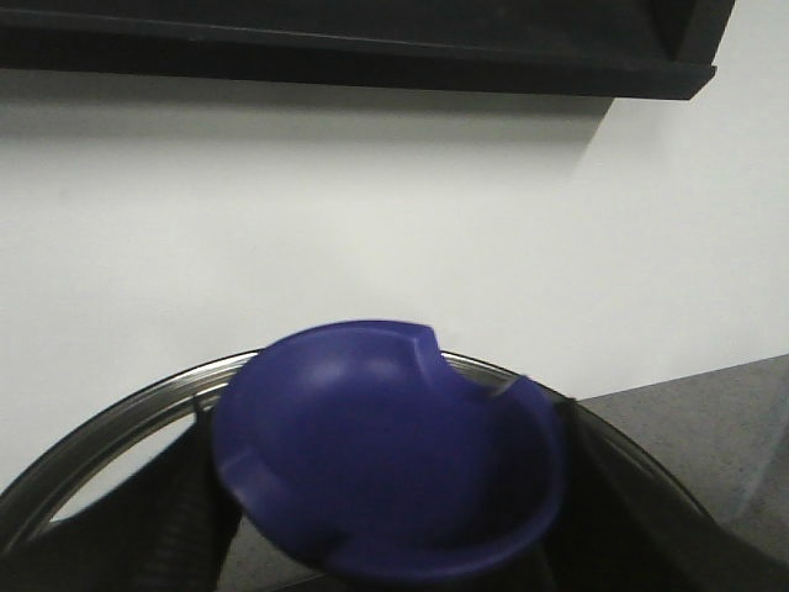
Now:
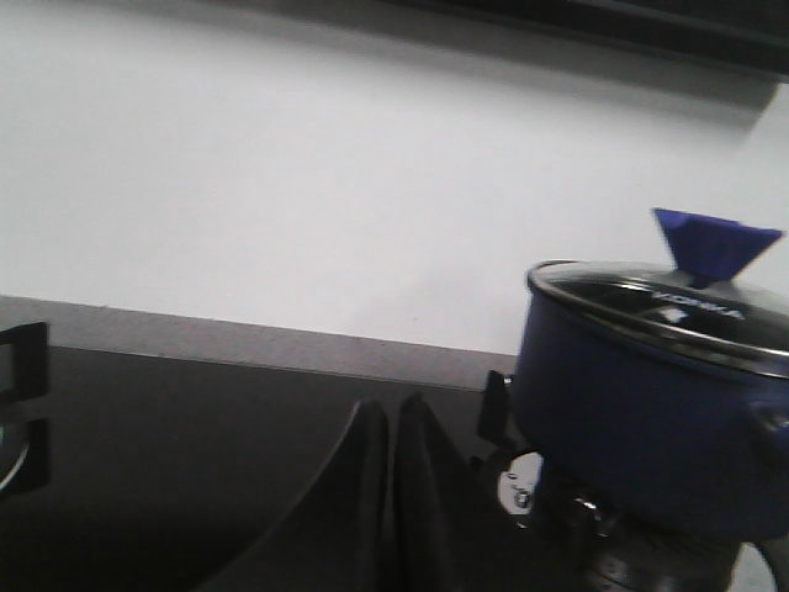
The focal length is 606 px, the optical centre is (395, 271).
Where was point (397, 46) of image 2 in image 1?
[90, 113]
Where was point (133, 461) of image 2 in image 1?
out of view
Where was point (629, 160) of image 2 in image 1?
[460, 206]
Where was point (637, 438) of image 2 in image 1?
out of view
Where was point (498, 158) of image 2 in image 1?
[292, 240]
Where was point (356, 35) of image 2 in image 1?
[9, 107]
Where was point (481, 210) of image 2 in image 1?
[281, 308]
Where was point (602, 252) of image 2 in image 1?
[440, 315]
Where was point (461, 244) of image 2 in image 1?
hidden
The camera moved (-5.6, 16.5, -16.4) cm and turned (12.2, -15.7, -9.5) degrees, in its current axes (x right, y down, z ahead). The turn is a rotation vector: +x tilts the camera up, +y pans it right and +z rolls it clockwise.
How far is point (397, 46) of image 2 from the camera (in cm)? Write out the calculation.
Match in image 1: (90, 113)
Lens distortion: small
With the camera's turn undone = (90, 113) rotated by (-12.2, 15.7, 9.5) degrees = (300, 224)
Shift in y = 224 − 46 = 178 px
Pixels from centre = 224 − 271 = -47 px
Depth = (focal length × move down − pixels from centre × move ahead) / shift = (606 × 16.5 − (-47) × (-16.4)) / 178 = (9999 − 770.8) / 178 = 9228.2 / 178 = 51.8 cm
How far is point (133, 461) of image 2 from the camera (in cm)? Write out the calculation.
Match in image 1: out of view, so can't triangulate
Estimated depth ≈ 36.1 cm
